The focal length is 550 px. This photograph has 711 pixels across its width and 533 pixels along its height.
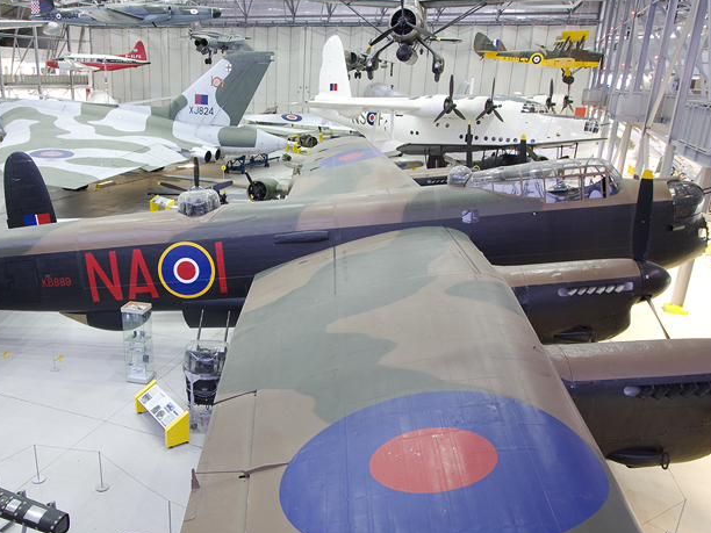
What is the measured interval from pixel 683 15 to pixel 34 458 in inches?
1307

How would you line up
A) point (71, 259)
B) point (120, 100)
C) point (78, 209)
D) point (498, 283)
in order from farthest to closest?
point (120, 100) → point (78, 209) → point (71, 259) → point (498, 283)

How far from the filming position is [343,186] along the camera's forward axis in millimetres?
11389

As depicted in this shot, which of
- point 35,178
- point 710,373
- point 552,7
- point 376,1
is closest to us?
point 710,373

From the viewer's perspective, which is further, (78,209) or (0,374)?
(78,209)

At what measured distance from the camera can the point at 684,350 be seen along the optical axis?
16.8 feet

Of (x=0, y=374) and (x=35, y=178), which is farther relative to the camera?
(x=35, y=178)

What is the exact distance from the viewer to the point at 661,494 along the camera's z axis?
666 centimetres

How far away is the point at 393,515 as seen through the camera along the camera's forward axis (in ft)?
10.9

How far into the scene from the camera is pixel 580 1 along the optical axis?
2932 cm

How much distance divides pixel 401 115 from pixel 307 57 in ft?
79.1

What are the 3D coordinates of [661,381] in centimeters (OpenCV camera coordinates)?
(252, 98, 496)

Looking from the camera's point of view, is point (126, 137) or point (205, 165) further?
point (205, 165)

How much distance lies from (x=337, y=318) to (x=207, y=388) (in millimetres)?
2409

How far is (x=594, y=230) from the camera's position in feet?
28.8

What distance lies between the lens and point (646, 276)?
6800 mm

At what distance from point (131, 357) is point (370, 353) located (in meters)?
4.81

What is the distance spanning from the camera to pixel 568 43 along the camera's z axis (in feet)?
82.1

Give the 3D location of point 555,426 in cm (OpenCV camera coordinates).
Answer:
(135, 112, 398)

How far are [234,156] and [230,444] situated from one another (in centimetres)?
2247

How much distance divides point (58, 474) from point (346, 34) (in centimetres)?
4407

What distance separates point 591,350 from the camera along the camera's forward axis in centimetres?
528

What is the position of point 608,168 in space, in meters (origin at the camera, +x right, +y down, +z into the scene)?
(3.69, -1.43, 8.85)
